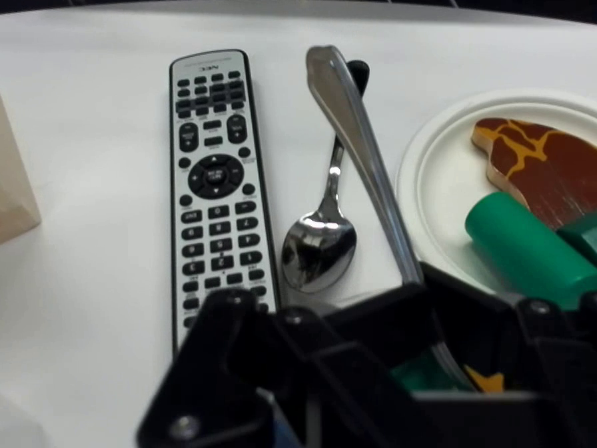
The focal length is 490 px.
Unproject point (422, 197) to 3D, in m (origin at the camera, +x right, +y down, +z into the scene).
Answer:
(0.067, -0.014, 0.259)

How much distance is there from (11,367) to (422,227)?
20.9 centimetres

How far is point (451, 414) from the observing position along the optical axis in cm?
8.6

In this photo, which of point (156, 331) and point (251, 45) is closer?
point (156, 331)

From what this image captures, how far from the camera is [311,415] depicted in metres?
0.096

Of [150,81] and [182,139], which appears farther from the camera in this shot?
[150,81]

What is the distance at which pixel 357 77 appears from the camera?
0.318m

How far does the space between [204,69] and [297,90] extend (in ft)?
0.195

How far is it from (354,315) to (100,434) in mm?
151

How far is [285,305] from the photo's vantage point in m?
0.239

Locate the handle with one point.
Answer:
(365, 155)

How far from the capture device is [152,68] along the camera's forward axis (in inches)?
13.48

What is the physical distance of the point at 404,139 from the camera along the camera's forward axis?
11.41 inches

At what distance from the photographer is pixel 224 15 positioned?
366 millimetres

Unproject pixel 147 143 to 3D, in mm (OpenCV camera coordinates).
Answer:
(-92, -50, 306)

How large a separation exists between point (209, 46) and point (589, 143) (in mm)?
251

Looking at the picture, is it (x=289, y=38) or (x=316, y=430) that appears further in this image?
(x=289, y=38)

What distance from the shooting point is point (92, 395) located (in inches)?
8.96
